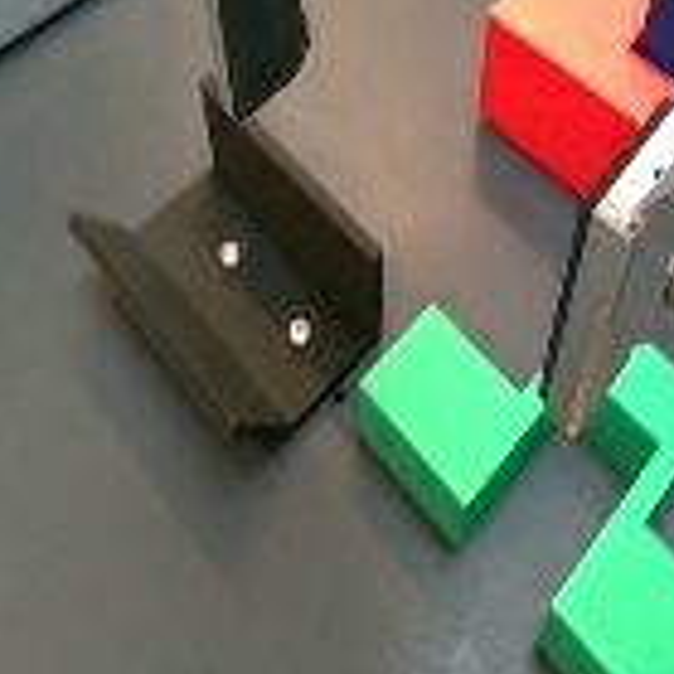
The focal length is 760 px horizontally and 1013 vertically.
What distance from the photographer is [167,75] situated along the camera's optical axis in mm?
451

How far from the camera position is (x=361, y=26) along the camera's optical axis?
1.529ft

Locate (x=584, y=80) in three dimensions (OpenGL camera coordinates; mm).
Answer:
(118, 92, -358)

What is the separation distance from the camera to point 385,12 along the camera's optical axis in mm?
472

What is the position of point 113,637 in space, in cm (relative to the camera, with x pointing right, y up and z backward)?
(-8.9, -9.0, -30.2)

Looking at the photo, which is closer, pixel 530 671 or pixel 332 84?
pixel 530 671

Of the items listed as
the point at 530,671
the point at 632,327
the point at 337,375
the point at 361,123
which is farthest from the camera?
the point at 361,123

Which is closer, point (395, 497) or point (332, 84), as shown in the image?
point (395, 497)

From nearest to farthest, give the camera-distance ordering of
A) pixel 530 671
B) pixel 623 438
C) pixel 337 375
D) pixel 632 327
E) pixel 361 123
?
pixel 632 327 < pixel 530 671 < pixel 623 438 < pixel 337 375 < pixel 361 123

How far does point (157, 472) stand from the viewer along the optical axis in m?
0.335

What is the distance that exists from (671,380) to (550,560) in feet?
0.248

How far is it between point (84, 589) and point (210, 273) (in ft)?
0.414

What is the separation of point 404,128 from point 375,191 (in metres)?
0.039

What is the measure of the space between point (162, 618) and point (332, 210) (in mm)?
146

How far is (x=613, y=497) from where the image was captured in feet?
1.051

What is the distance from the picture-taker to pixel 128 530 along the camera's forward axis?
0.323m

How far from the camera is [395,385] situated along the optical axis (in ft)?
1.031

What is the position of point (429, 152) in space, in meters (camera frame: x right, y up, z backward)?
(0.051, 0.076, -0.416)

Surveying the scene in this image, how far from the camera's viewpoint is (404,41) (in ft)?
1.504

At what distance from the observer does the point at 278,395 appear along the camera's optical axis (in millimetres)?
343

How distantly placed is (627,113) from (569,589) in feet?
0.566

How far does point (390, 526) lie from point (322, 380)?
6.0cm

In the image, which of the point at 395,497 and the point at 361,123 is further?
the point at 361,123
